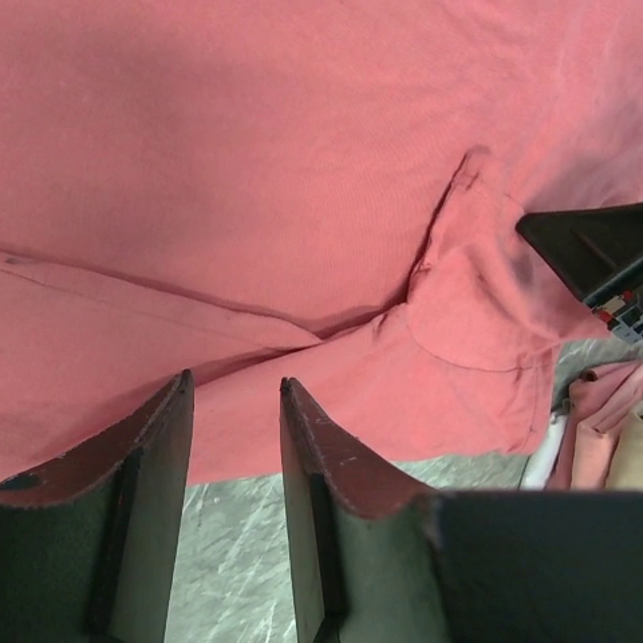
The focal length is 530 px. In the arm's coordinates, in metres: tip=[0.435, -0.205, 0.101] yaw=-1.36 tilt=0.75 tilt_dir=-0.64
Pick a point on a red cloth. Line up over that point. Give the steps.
Red cloth: at (95, 197)
Where the gripper would land: (128, 301)
Error right in the image ≈ -0.007 m
Error up in the image ≈ 0.041 m
Image right, in the arm's axes = (cos(yaw), sin(yaw)) = (cos(-1.36), sin(-1.36)) = (0.209, -0.978)
Image up, in the arm's axes = (-sin(yaw), cos(yaw)) = (0.978, 0.209)
Move = error right × image right + error up × image up = -0.007 × (0.209, -0.978) + 0.041 × (0.978, 0.209) = (0.039, 0.015) m
New position = tip + move = (0.435, -0.205) + (0.039, 0.015) = (0.474, -0.190) m
Length of the move = √(0.039² + 0.015²) = 0.042 m
Lined up before moving (within 0.02 m)? 0.042 ≥ 0.02, so no
